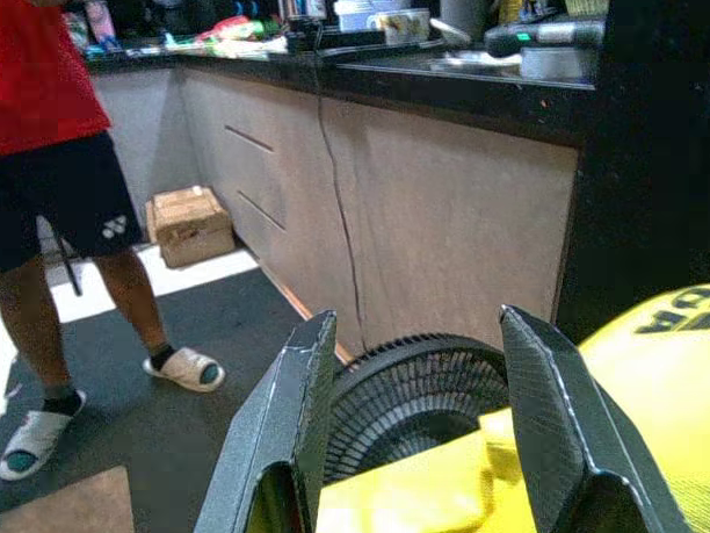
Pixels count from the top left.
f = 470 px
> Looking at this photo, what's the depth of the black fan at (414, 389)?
48.6 cm from the camera.
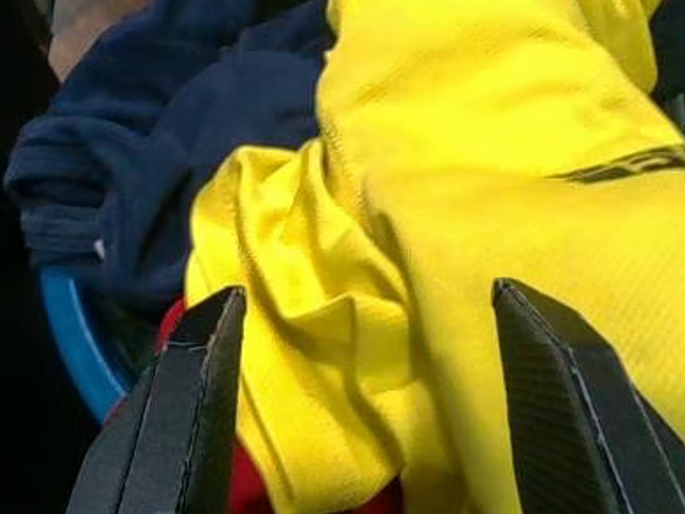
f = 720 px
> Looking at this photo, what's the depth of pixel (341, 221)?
19.8 cm from the camera.
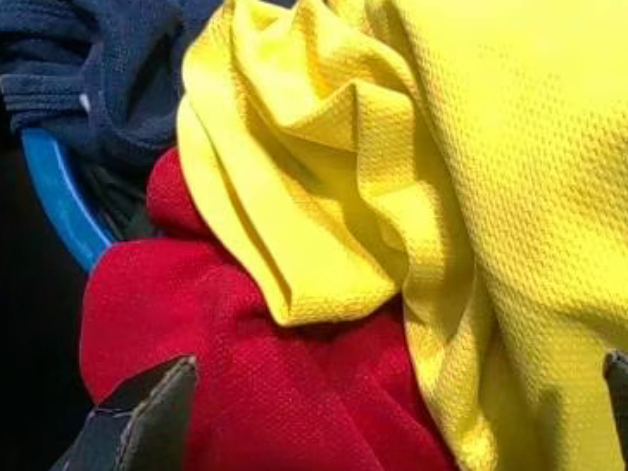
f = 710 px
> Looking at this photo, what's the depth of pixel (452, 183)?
14.7 cm from the camera.
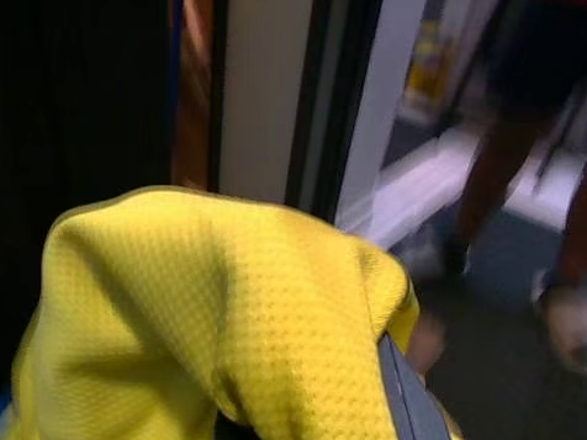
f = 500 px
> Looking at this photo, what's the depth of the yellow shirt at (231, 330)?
6.4 cm from the camera.
